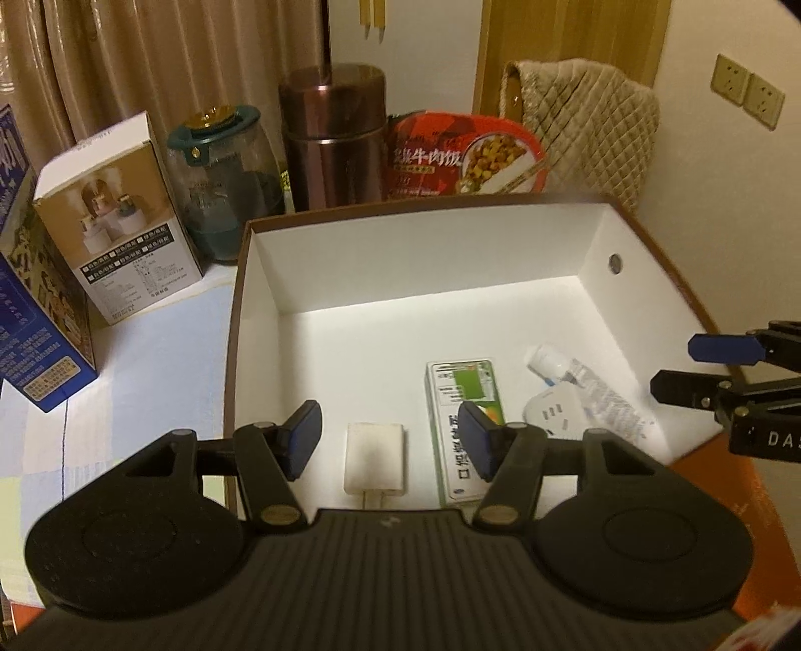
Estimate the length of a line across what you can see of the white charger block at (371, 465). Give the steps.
Actual size ≈ 4.3 cm
Opposite edges: (344, 465), (406, 465)
Size in the image = 406 − 344 = 62 px
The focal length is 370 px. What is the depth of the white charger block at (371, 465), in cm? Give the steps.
Distance from the camera = focal length × actual size / size in the image = 370 × 4.3 / 62 = 25.7 cm
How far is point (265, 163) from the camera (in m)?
0.36
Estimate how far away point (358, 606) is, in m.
0.04
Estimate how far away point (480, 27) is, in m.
0.40
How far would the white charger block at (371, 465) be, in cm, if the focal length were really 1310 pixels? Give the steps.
Distance from the camera = focal length × actual size / size in the image = 1310 × 4.3 / 62 = 90.9 cm
